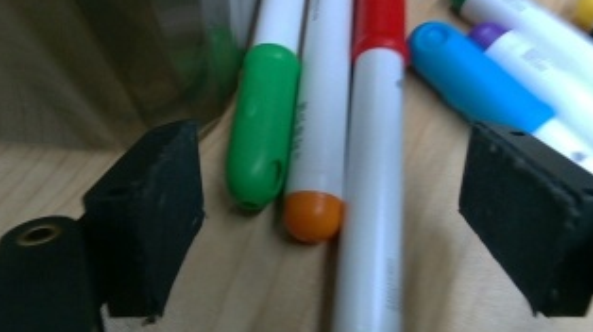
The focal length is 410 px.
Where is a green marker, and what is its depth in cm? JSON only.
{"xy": [257, 153], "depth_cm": 10.5}
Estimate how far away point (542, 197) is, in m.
0.068
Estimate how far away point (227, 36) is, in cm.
10.8
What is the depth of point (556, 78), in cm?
11.4
